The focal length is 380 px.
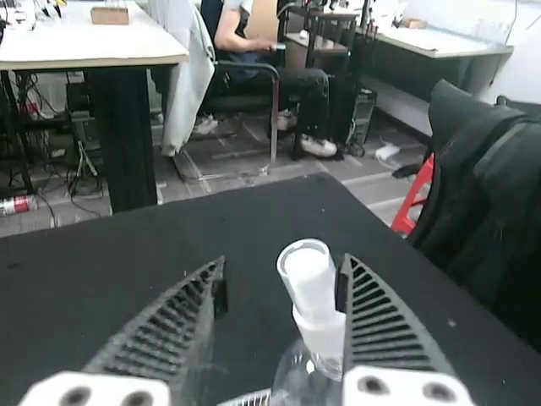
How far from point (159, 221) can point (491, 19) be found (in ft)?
7.638

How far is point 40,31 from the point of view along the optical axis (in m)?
1.258

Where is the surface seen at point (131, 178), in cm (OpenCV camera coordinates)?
(-50.1, -7.4, 143.6)

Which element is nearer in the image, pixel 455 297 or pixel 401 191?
pixel 455 297

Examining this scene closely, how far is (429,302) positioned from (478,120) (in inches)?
14.17

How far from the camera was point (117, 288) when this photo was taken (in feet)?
1.507

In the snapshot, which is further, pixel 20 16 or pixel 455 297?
pixel 20 16

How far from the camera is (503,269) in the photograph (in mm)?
643

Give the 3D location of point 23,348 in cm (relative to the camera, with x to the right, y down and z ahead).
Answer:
(-24.6, 15.4, 39.0)

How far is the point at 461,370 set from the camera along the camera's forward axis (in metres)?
0.408

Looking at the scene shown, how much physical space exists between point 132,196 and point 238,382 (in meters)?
1.227

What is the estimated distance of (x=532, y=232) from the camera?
0.591 metres

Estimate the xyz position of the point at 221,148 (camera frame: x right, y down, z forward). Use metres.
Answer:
(-0.250, -0.279, 2.160)

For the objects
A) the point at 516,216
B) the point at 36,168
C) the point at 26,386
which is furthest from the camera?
the point at 36,168

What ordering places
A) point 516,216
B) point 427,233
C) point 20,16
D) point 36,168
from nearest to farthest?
point 516,216, point 427,233, point 20,16, point 36,168

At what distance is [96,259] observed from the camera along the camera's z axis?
1.619ft

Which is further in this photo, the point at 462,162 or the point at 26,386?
the point at 462,162

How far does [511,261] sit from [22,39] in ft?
4.638

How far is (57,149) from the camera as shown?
200.3cm

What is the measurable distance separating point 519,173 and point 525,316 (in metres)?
0.244

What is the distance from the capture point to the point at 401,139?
2413 mm

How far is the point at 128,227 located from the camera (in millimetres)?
546

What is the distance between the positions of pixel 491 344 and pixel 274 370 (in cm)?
25.3
